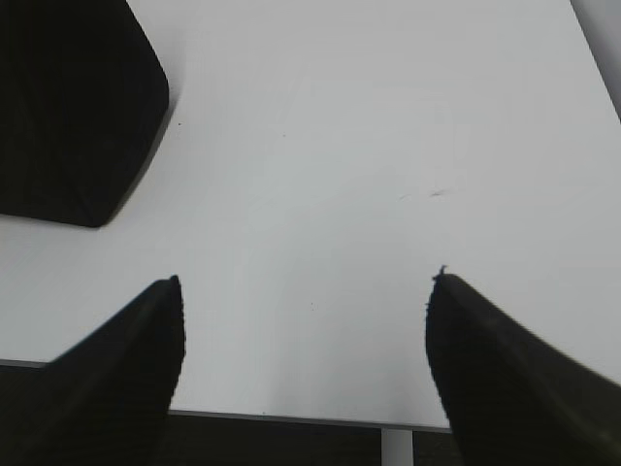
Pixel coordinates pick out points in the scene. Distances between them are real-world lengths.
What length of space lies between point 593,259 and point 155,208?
33.6 cm

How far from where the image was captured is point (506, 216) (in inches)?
14.76

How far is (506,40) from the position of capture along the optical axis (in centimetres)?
49.6

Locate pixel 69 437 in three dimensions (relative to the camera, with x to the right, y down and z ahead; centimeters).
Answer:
(-3.3, 3.0, 6.5)

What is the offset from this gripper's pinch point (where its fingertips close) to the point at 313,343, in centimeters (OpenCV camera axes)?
(0.2, 6.0, 19.8)

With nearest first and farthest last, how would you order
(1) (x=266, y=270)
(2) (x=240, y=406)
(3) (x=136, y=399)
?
(3) (x=136, y=399) < (2) (x=240, y=406) < (1) (x=266, y=270)

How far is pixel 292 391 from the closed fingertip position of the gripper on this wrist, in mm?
201

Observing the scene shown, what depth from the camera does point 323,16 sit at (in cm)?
52.4

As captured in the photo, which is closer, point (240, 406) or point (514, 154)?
point (240, 406)

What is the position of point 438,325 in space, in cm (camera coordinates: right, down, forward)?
(3.0, 2.6, 11.2)

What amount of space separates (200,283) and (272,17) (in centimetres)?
32.1

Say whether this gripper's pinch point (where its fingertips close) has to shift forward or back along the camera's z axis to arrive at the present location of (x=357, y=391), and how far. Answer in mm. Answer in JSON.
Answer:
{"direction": "forward", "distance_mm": 181}

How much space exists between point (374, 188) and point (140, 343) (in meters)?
0.315

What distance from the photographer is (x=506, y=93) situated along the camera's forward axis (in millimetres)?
452

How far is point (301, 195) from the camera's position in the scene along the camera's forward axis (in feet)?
1.274

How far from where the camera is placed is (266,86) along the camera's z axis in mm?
463

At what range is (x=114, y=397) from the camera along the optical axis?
8.0 cm

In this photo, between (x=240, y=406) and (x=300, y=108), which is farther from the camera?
(x=300, y=108)

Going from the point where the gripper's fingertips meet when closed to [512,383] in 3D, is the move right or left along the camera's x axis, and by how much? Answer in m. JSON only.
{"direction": "right", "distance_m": 0.034}

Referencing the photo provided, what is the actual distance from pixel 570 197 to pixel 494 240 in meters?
0.079

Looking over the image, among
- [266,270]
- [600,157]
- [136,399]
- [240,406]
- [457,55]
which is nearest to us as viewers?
[136,399]

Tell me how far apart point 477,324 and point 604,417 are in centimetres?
3.0

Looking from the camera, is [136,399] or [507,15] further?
[507,15]

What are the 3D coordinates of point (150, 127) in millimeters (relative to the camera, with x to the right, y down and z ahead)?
(-139, -75, 411)

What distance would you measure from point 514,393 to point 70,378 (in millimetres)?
71

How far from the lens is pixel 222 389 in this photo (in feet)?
0.999

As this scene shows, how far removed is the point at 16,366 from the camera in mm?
319
